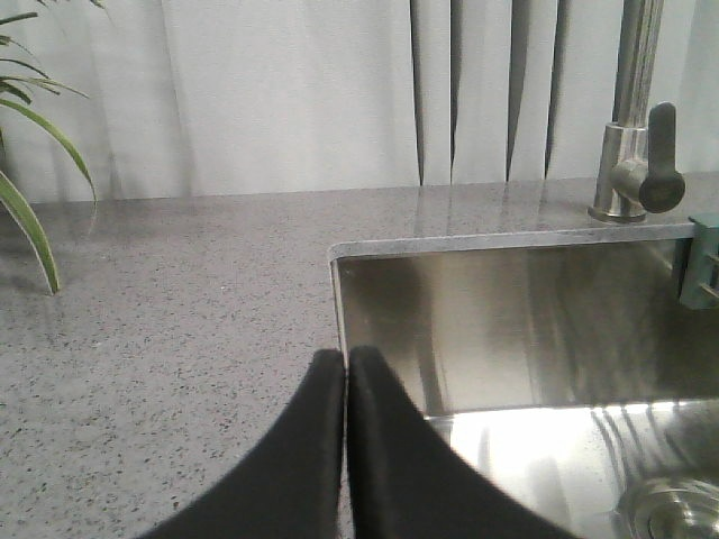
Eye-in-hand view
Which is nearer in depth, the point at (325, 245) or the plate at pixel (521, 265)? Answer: I don't see any plate in this image.
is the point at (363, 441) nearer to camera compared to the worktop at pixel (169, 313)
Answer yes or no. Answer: yes
